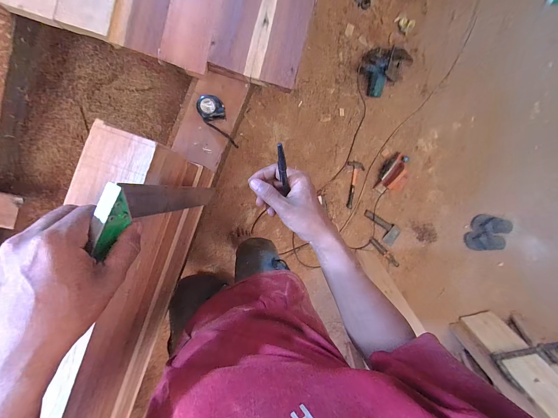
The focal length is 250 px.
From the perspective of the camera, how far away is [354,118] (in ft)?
4.736

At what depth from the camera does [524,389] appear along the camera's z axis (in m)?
1.230

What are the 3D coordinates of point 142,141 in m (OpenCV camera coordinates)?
(-0.158, -0.079, 0.284)

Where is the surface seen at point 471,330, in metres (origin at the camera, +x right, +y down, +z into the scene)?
(1.155, 0.731, 1.469)

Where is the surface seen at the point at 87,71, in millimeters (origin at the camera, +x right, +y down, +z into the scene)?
(-741, -535, 952)

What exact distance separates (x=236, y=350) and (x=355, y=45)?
1.701 m

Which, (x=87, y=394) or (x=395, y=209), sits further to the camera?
(x=395, y=209)

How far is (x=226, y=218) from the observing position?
1.330m

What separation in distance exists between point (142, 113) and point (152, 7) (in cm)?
48.4

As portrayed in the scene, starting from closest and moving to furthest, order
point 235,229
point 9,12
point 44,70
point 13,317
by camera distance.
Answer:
1. point 13,317
2. point 9,12
3. point 44,70
4. point 235,229

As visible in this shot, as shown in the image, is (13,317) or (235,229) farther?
(235,229)

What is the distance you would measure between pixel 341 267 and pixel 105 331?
321mm

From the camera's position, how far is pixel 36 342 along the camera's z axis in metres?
0.171

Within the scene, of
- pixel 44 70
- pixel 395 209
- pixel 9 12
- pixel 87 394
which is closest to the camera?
pixel 87 394

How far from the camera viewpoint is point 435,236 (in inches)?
60.10

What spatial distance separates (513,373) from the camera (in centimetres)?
127.4

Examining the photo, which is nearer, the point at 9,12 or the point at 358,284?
the point at 358,284

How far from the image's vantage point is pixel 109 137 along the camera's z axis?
0.281 meters

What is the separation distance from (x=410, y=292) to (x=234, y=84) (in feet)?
5.108

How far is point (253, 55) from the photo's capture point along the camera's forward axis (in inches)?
23.82

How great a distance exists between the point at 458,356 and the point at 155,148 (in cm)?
199.9

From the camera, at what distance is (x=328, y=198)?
137.5 centimetres

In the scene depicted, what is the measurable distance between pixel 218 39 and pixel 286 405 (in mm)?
710
